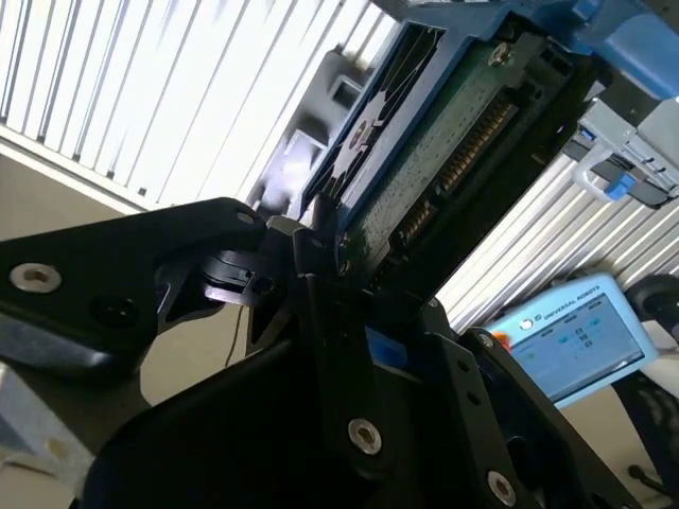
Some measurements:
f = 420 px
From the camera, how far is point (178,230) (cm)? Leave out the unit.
9.3

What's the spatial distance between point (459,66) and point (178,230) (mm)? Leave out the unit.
85

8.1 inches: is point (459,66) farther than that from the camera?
No.

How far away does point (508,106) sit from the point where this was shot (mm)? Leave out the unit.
94

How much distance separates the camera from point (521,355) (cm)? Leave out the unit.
61.0

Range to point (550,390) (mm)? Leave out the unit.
647

